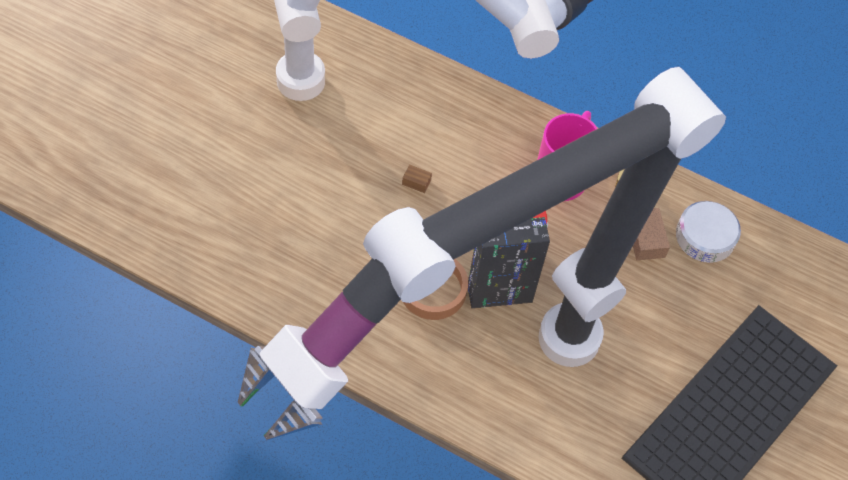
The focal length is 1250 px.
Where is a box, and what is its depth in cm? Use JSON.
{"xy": [652, 239], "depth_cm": 172.3}
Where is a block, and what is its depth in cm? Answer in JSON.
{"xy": [417, 178], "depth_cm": 176.5}
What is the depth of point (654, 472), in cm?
157.2
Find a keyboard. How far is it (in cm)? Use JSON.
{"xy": [733, 405], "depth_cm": 162.1}
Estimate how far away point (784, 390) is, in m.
1.64
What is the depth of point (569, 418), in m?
1.62
